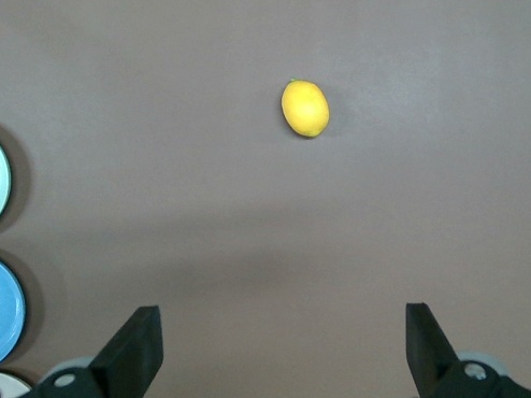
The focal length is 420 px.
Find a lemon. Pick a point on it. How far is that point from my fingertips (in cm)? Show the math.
Where the fingertips would meet: at (284, 310), depth ≈ 16.4 cm
Lemon: at (303, 102), depth ≈ 59.8 cm
Forward = object depth - fingertip depth = 59.8 - 16.4 = 43.4 cm
Right of the fingertips ≈ -0.2 cm
Down from the fingertips ≈ -14.0 cm
Total distance = √(forward² + right² + down²) = √(43.4² + (-0.2)² + (-14.0)²) = 45.6 cm
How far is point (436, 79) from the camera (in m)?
0.639
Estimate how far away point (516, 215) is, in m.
0.645
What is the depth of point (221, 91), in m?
0.644
